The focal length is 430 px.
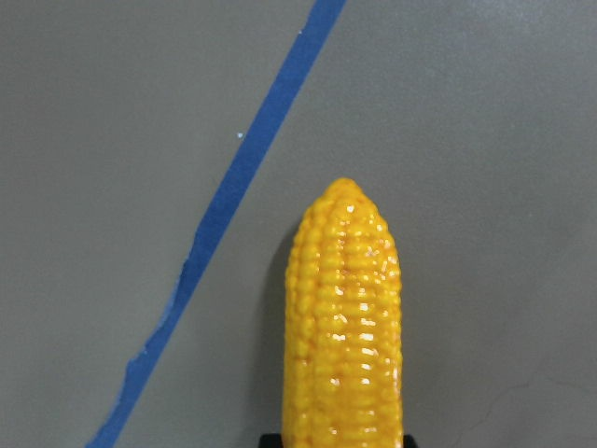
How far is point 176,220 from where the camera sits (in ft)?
0.55

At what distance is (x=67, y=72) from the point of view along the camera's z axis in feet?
0.54

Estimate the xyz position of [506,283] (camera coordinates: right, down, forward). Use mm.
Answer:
(80, 24, 167)

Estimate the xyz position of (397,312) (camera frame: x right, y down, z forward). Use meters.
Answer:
(0.030, 0.027, 0.131)

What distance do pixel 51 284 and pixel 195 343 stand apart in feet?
0.20

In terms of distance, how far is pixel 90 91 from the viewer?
164 millimetres

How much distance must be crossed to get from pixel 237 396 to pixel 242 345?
0.02 m

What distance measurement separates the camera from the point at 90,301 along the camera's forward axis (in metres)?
0.17

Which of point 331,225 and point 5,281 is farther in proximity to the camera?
point 5,281

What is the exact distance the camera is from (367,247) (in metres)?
0.13

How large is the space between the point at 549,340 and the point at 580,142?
0.08m

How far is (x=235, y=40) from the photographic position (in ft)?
0.53

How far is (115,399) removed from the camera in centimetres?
17.4

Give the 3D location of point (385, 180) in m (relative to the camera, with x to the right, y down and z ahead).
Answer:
(0.033, -0.016, 0.165)

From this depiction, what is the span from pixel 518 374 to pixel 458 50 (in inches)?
5.02

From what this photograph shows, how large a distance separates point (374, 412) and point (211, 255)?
0.275ft

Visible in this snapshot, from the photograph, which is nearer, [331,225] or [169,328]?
[331,225]

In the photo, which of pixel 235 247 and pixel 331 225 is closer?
pixel 331 225

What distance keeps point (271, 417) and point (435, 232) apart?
9.8 centimetres

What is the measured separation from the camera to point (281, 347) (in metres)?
0.17

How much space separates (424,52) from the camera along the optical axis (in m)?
0.16
